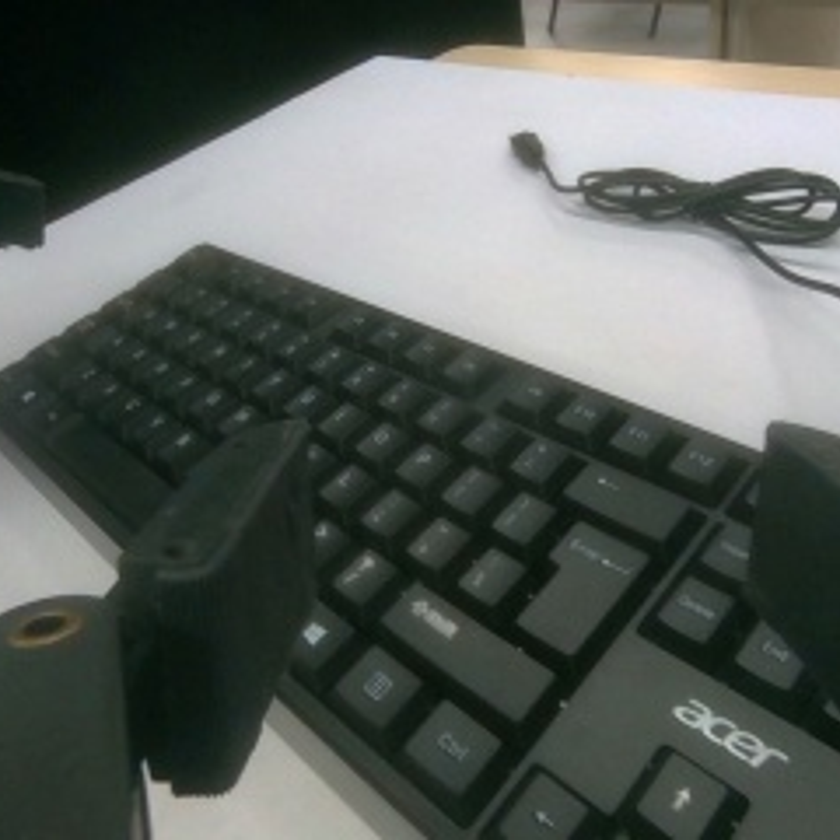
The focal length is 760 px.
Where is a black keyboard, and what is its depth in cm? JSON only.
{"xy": [544, 677], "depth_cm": 16.9}
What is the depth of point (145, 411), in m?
0.28
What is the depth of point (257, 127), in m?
0.55
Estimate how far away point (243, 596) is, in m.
0.07
